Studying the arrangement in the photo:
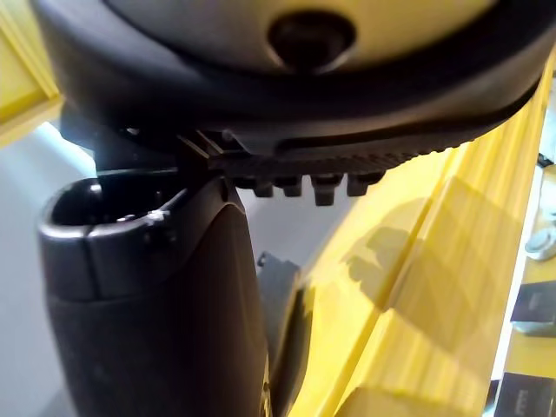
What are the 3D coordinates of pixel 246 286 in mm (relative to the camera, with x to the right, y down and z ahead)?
(-9, 18, 66)

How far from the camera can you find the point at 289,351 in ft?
0.32

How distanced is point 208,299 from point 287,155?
39 millimetres

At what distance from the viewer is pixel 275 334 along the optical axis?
0.331 feet

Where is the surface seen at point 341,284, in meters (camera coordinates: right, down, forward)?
(0.022, 0.027, 0.099)

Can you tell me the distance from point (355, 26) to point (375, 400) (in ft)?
0.28

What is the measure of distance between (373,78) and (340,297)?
0.07 metres

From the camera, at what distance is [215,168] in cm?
6.8

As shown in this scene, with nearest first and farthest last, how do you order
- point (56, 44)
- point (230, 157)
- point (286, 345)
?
point (56, 44) → point (230, 157) → point (286, 345)

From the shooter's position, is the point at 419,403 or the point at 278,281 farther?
the point at 278,281

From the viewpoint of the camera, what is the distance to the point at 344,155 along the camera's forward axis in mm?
67

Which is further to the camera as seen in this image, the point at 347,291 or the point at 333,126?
the point at 347,291

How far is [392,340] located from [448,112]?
2.36 inches

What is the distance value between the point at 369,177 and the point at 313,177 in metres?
0.02

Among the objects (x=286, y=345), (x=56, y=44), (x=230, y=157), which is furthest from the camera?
(x=286, y=345)

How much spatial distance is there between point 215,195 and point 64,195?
0.03 meters

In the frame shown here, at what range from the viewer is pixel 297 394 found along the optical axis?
0.268 feet

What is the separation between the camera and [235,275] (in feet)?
0.20

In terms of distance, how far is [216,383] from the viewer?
0.06 meters

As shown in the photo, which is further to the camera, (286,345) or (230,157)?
(286,345)

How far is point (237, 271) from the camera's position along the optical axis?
6.2 centimetres

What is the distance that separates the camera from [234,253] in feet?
0.20

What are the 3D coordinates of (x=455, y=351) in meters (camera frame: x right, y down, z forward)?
(0.052, 0.041, 0.078)
